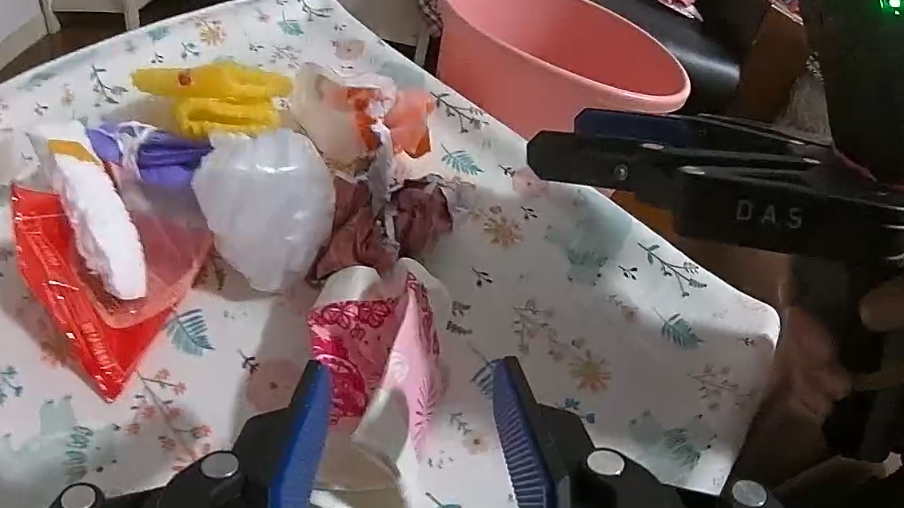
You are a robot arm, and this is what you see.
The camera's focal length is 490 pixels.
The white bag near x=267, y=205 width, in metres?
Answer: The physical width of the white bag near x=267, y=205 comes out to 0.051 m.
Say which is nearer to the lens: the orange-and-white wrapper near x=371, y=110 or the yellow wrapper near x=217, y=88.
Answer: Of the orange-and-white wrapper near x=371, y=110 and the yellow wrapper near x=217, y=88, the lower depth value goes to the yellow wrapper.
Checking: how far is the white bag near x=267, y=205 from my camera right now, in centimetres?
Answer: Looking through the camera, the white bag near x=267, y=205 is about 17.5 cm away.
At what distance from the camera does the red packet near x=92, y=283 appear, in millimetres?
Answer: The range from the camera to the red packet near x=92, y=283 is 165 mm.
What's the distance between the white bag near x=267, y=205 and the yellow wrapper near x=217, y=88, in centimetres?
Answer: A string stretched from the white bag near x=267, y=205 to the yellow wrapper near x=217, y=88 would measure 8.5 cm.
